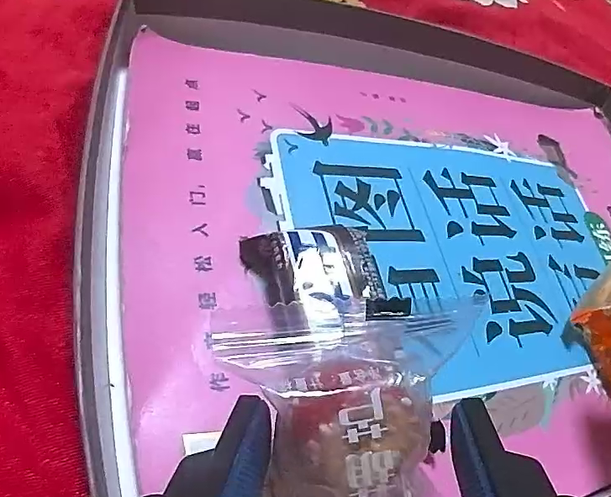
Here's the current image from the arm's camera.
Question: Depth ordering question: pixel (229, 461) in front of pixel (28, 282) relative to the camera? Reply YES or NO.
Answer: YES.

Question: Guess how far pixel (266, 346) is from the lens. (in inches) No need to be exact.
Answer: About 4 inches.

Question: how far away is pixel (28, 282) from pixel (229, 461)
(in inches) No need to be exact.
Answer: About 3 inches.

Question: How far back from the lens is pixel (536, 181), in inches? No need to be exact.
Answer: About 10 inches.

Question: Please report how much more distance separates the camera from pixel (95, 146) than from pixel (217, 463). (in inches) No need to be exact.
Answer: About 2 inches.

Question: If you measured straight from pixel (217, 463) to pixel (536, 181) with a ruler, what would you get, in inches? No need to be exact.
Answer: About 9 inches.

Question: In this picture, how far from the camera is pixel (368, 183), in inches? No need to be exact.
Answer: About 8 inches.

